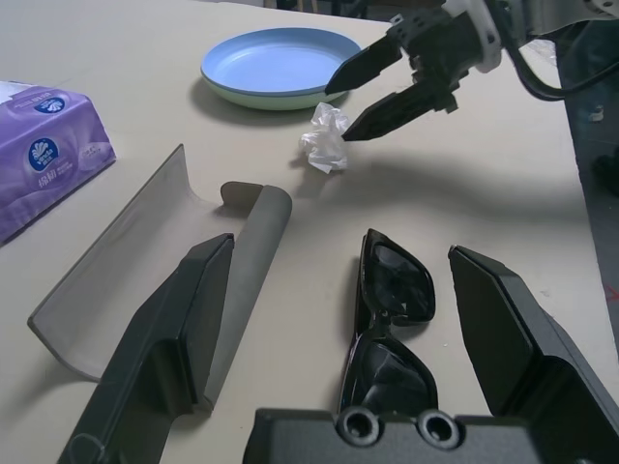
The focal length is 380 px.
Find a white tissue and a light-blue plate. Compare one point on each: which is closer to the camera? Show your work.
White tissue: at (321, 144), depth ≈ 35.5 cm
Light-blue plate: at (284, 63), depth ≈ 50.4 cm
Depths: 35.5 < 50.4
Answer: white tissue
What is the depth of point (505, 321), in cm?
9.0
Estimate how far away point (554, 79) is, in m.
0.51
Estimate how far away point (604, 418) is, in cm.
6.6
